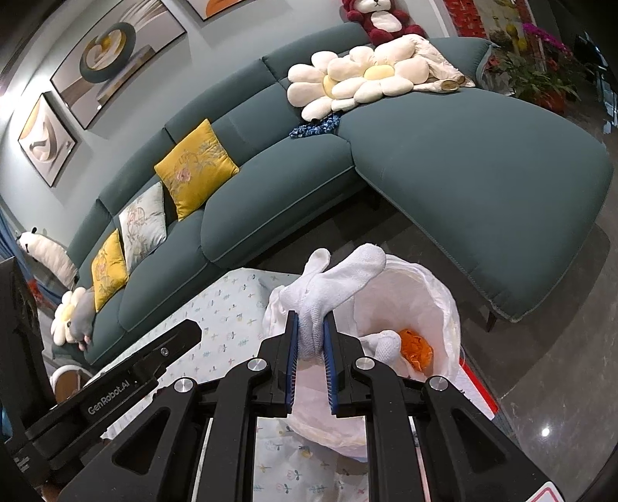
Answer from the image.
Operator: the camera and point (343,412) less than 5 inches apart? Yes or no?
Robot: Yes
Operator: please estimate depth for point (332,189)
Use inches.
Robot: Estimated at 34.7 inches.
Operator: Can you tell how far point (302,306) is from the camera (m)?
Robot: 0.121 meters.
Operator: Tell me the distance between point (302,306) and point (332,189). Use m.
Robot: roughly 0.818 meters
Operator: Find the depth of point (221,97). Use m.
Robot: Depth: 1.097 meters.
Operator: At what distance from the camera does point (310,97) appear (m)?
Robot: Maybe 1.077 meters.
